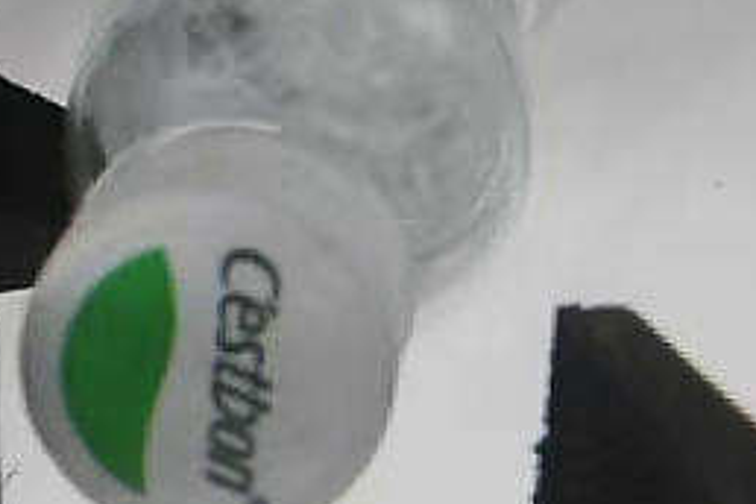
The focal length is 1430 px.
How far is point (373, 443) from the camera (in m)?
0.115
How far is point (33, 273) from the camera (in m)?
0.215
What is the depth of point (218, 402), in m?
0.115
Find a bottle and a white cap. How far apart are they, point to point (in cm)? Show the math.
Bottle: pixel (285, 156), depth: about 12.6 cm
White cap: pixel (218, 312), depth: about 11.3 cm
Gap in the image plane: about 1.3 cm
Depth gap = 12.6 - 11.3 = 1.3 cm
Distance = sqrt(gap in the image plane^2 + depth gap^2) = sqrt(1.3^2 + 1.3^2) = 1.8 cm
